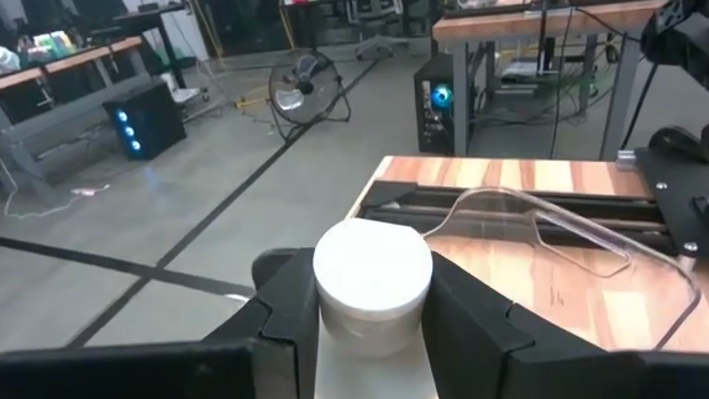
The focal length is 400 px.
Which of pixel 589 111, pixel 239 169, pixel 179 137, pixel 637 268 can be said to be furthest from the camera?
pixel 179 137

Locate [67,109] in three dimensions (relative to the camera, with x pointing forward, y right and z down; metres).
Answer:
(2.660, -1.970, -0.618)

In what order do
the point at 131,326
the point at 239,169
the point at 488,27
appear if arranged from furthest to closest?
the point at 239,169, the point at 131,326, the point at 488,27

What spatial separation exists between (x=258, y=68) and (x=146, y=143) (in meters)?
2.074

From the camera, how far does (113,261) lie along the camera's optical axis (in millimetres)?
2022

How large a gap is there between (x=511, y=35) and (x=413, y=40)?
10.890 ft

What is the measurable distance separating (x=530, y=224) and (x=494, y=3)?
147.0 centimetres

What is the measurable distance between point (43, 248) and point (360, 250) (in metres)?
2.785

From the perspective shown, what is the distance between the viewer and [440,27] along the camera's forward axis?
149.0 centimetres

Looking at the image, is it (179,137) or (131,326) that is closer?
(131,326)

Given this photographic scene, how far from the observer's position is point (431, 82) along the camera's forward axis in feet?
7.123

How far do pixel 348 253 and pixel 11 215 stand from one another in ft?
11.329

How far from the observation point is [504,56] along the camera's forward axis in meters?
3.072

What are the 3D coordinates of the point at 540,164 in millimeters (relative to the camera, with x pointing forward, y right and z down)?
(557, 257, -48)

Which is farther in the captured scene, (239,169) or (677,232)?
(239,169)

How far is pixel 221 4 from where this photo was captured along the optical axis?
4.584 m

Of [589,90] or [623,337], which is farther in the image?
[589,90]

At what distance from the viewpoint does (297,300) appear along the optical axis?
0.074 m

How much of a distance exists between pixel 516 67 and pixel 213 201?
87.15 inches

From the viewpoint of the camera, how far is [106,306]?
1.736 meters

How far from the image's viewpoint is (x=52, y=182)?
116.77 inches

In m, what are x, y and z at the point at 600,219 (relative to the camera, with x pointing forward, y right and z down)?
(0.421, 0.257, 0.021)

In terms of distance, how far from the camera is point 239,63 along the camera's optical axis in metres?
4.815
